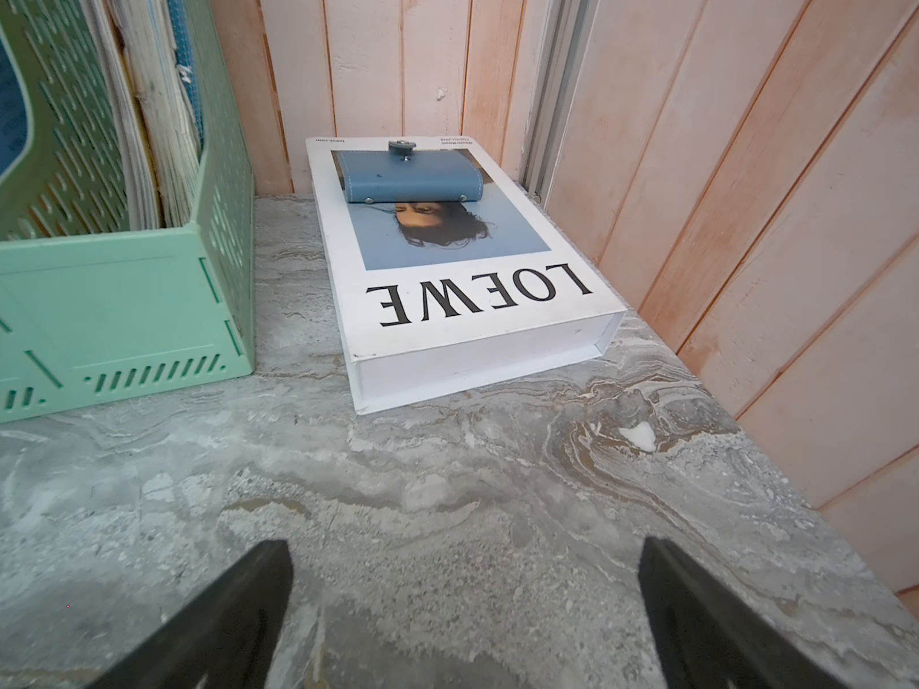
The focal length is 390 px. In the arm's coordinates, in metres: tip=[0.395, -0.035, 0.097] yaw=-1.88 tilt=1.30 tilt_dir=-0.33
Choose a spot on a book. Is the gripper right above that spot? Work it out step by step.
Book: pixel (472, 302)
Spot straight below the gripper: (452, 646)
Error right in the image ≈ 0.003 m
Error up in the image ≈ 0.151 m
Image right, in the arm's axes = (cos(yaw), sin(yaw)) = (cos(-1.88), sin(-1.88)) = (-0.304, -0.953)
Image up, in the arm's axes = (-sin(yaw), cos(yaw)) = (0.953, -0.304)
Move = error right * image right + error up * image up = 0.003 * (-0.304, -0.953) + 0.151 * (0.953, -0.304) = (0.143, -0.049) m
Target = tip + move = (0.395, -0.035) + (0.143, -0.049) = (0.538, -0.084) m
Distance to move = sqrt(0.143^2 + (-0.049)^2) = 0.151 m
Lined up (within 0.02 m)? 0.151 >= 0.02, so no
